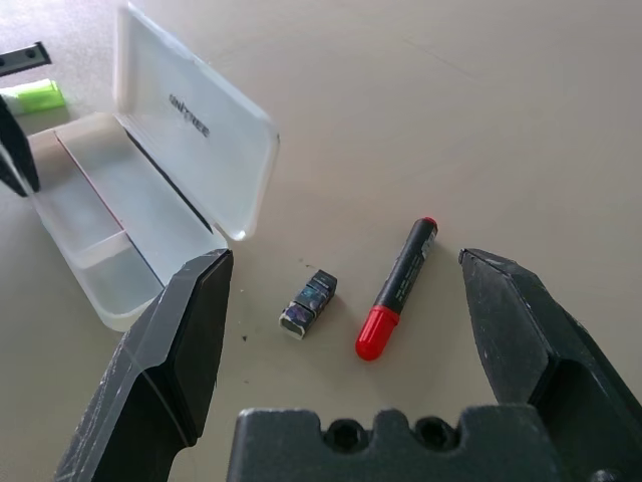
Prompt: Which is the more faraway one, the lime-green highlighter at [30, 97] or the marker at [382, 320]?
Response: The lime-green highlighter.

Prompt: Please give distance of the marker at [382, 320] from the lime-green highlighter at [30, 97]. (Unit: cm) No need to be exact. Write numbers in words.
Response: Thirty-six centimetres.

